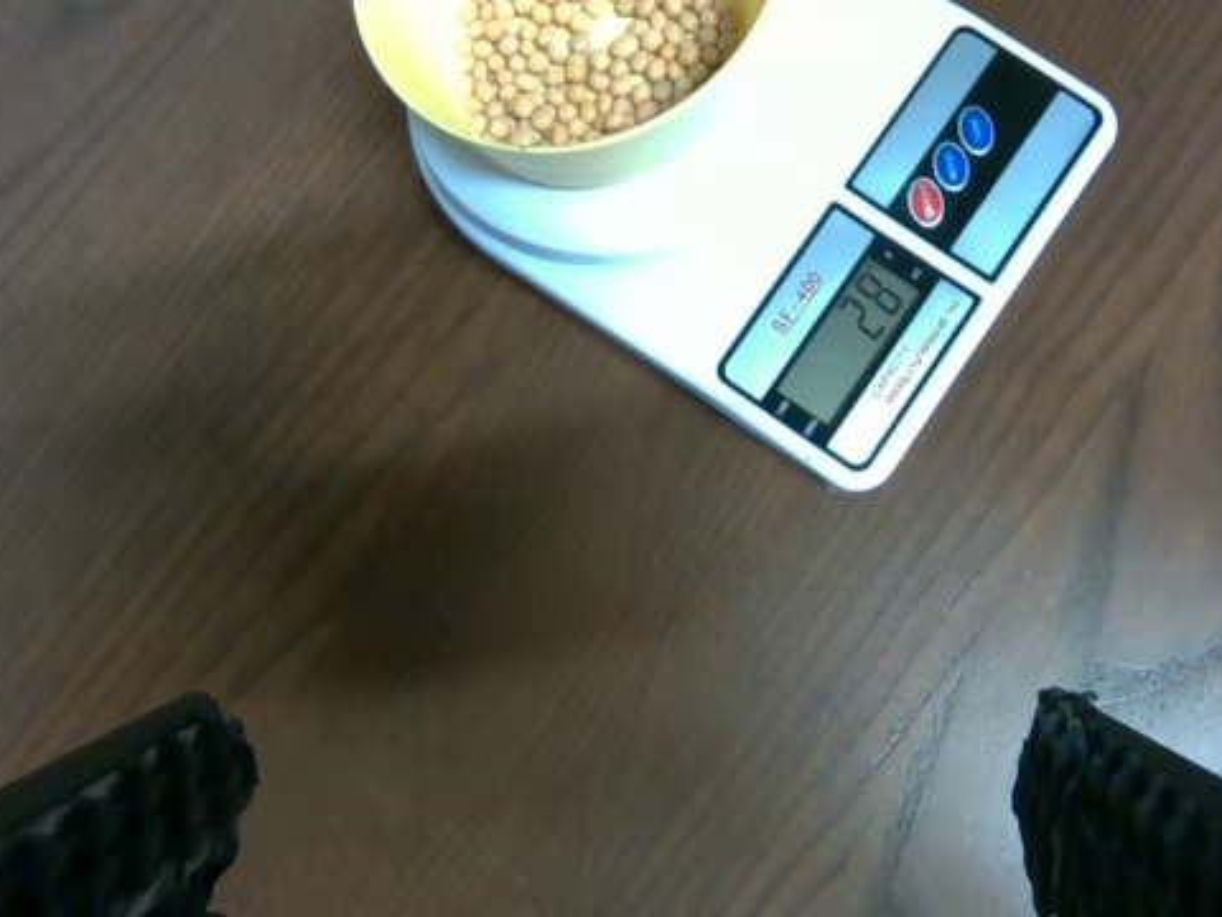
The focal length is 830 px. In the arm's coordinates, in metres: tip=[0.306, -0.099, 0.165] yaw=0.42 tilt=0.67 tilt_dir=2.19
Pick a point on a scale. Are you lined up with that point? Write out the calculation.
Scale: pixel (800, 266)
Where the gripper would land if it went straight down: (718, 674)
Error right in the picture ≈ 0.028 m
Error up in the picture ≈ 0.126 m
Picture right, in the arm's axes = (cos(yaw), sin(yaw)) = (cos(0.42), sin(0.42)) = (0.913, 0.408)
Picture up, in the arm's axes = (-sin(yaw), cos(yaw)) = (-0.408, 0.913)
Move = error right × picture right + error up × picture up = 0.028 × (0.913, 0.408) + 0.126 × (-0.408, 0.913) = (-0.026, 0.126) m
Goal = tip + move = (0.306, -0.099) + (-0.026, 0.126) = (0.280, 0.027) m
Distance to move = √((-0.026)² + 0.126²) = 0.129 m
Lined up (within 0.02 m)? 0.129 ≥ 0.02, so no
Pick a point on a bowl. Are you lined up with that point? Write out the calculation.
Bowl: pixel (416, 67)
Where the gripper would land if it went straight down: (718, 674)
Error right in the picture ≈ -0.080 m
Error up in the picture ≈ 0.170 m
Picture right, in the arm's axes = (cos(yaw), sin(yaw)) = (cos(0.42), sin(0.42)) = (0.913, 0.408)
Picture up, in the arm's axes = (-sin(yaw), cos(yaw)) = (-0.408, 0.913)
Move = error right × picture right + error up × picture up = -0.080 × (0.913, 0.408) + 0.170 × (-0.408, 0.913) = (-0.142, 0.123) m
Goal = tip + move = (0.306, -0.099) + (-0.142, 0.123) = (0.164, 0.024) m
Distance to move = √((-0.142)² + 0.123²) = 0.188 m
Lined up (within 0.02 m)? 0.188 ≥ 0.02, so no
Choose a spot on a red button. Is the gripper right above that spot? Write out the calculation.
Red button: pixel (925, 192)
Where the gripper would land if it went straight down: (718, 674)
Error right in the picture ≈ 0.068 m
Error up in the picture ≈ 0.149 m
Picture right, in the arm's axes = (cos(yaw), sin(yaw)) = (cos(0.42), sin(0.42)) = (0.913, 0.408)
Picture up, in the arm's axes = (-sin(yaw), cos(yaw)) = (-0.408, 0.913)
Move = error right × picture right + error up × picture up = 0.068 × (0.913, 0.408) + 0.149 × (-0.408, 0.913) = (0.001, 0.164) m
Goal = tip + move = (0.306, -0.099) + (0.001, 0.164) = (0.307, 0.065) m
Distance to move = √(0.001² + 0.164²) = 0.164 m
Lined up (within 0.02 m)? 0.164 ≥ 0.02, so no
